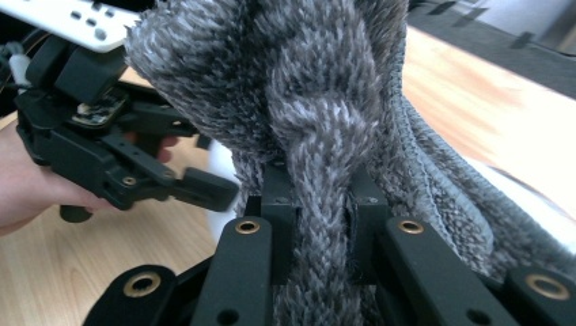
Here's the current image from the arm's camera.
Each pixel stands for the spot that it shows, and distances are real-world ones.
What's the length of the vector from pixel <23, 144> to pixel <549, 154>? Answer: 41.9 cm.
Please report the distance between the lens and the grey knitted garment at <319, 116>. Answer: 7.5 cm.
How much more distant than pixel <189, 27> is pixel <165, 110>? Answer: 14.8 cm.
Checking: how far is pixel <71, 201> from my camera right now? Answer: 20.0 cm.
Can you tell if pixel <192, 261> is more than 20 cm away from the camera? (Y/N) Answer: Y.
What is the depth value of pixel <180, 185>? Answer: 18.0 cm.
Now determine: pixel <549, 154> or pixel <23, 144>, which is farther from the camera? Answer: Pixel <549, 154>.
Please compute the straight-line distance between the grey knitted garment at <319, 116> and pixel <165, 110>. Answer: 17.7 cm.
